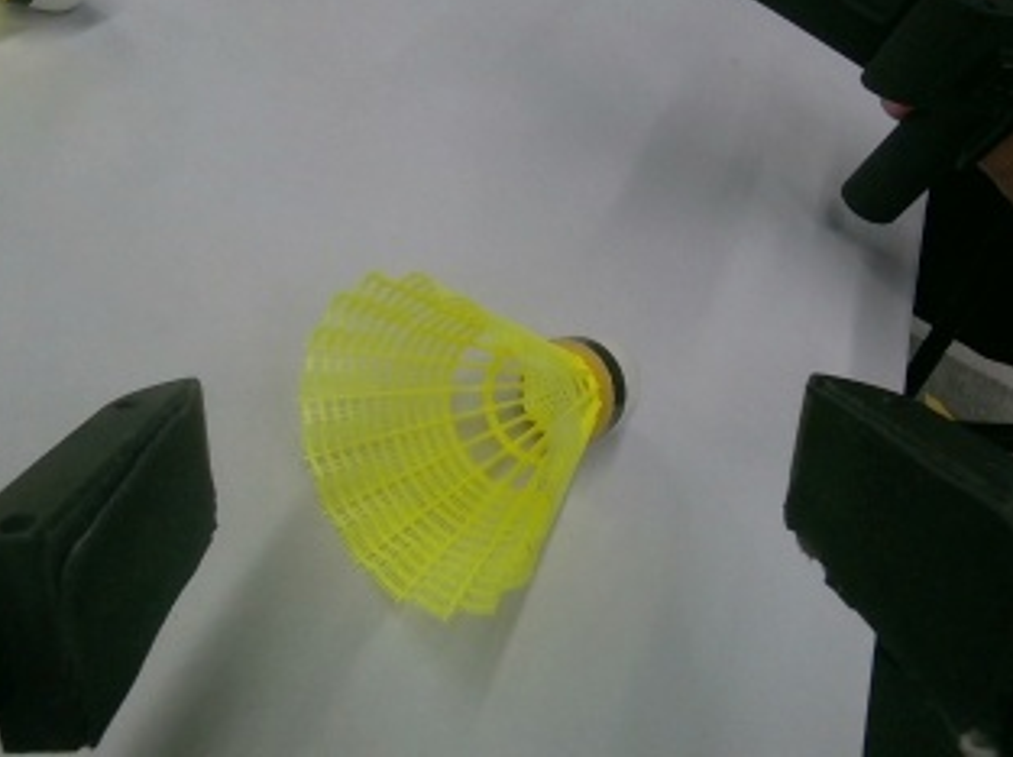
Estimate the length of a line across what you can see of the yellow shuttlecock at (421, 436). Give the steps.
True size ≈ 6.1 cm
Opposite edges: (301, 375), (560, 507)
Size in the image = √((560 − 301)² + (507 − 375)²) = 291 px
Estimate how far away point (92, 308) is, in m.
0.167
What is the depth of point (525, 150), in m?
0.254
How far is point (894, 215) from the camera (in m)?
0.277
